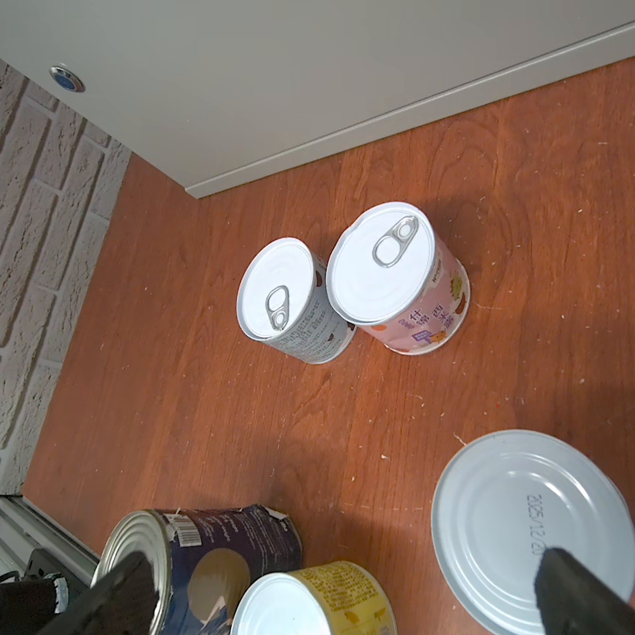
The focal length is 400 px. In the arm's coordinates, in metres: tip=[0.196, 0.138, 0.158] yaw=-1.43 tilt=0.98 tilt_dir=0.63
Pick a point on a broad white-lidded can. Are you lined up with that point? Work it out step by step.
Broad white-lidded can: at (396, 276)
Spot straight below the gripper: (468, 541)
Gap right in the picture ≈ -0.028 m
Gap up in the picture ≈ 0.130 m
Picture right, in the arm's axes = (cos(yaw), sin(yaw)) = (cos(-1.43), sin(-1.43)) = (0.140, -0.990)
Picture up, in the arm's axes = (-sin(yaw), cos(yaw)) = (0.990, 0.140)
Move = gap right × picture right + gap up × picture up = -0.028 × (0.140, -0.990) + 0.130 × (0.990, 0.140) = (0.125, 0.046) m
Goal = tip + move = (0.196, 0.138) + (0.125, 0.046) = (0.321, 0.184) m
Length of the move = √(0.125² + 0.046²) = 0.133 m
Lined up (within 0.02 m)? 0.133 ≥ 0.02, so no
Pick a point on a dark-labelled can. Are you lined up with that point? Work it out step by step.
Dark-labelled can: at (208, 549)
Spot straight below the gripper: (468, 541)
Gap right in the picture ≈ -0.145 m
Gap up in the picture ≈ -0.008 m
Picture right, in the arm's axes = (cos(yaw), sin(yaw)) = (cos(-1.43), sin(-1.43)) = (0.140, -0.990)
Picture up, in the arm's axes = (-sin(yaw), cos(yaw)) = (0.990, 0.140)
Move = gap right × picture right + gap up × picture up = -0.145 × (0.140, -0.990) + (-0.008) × (0.990, 0.140) = (-0.028, 0.142) m
Goal = tip + move = (0.196, 0.138) + (-0.028, 0.142) = (0.168, 0.280) m
Length of the move = √((-0.028)² + 0.142²) = 0.145 m
Lined up (within 0.02 m)? 0.145 ≥ 0.02, so no
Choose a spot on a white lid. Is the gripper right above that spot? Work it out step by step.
White lid: at (522, 490)
Spot straight below the gripper: (468, 541)
Gap right in the picture ≈ 0.025 m
Gap up in the picture ≈ 0.019 m
Picture right, in the arm's axes = (cos(yaw), sin(yaw)) = (cos(-1.43), sin(-1.43)) = (0.140, -0.990)
Picture up, in the arm's axes = (-sin(yaw), cos(yaw)) = (0.990, 0.140)
Move = gap right × picture right + gap up × picture up = 0.025 × (0.140, -0.990) + 0.019 × (0.990, 0.140) = (0.022, -0.022) m
Goal = tip + move = (0.196, 0.138) + (0.022, -0.022) = (0.218, 0.116) m
Length of the move = √(0.022² + (-0.022)²) = 0.031 m
Lined up (within 0.02 m)? 0.031 ≥ 0.02, so no
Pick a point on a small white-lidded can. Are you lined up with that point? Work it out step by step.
Small white-lidded can: at (286, 316)
Spot straight below the gripper: (468, 541)
Gap right in the picture ≈ -0.113 m
Gap up in the picture ≈ 0.129 m
Picture right, in the arm's axes = (cos(yaw), sin(yaw)) = (cos(-1.43), sin(-1.43)) = (0.140, -0.990)
Picture up, in the arm's axes = (-sin(yaw), cos(yaw)) = (0.990, 0.140)
Move = gap right × picture right + gap up × picture up = -0.113 × (0.140, -0.990) + 0.129 × (0.990, 0.140) = (0.112, 0.130) m
Goal = tip + move = (0.196, 0.138) + (0.112, 0.130) = (0.308, 0.268) m
Length of the move = √(0.112² + 0.130²) = 0.172 m
Lined up (within 0.02 m)? 0.172 ≥ 0.02, so no
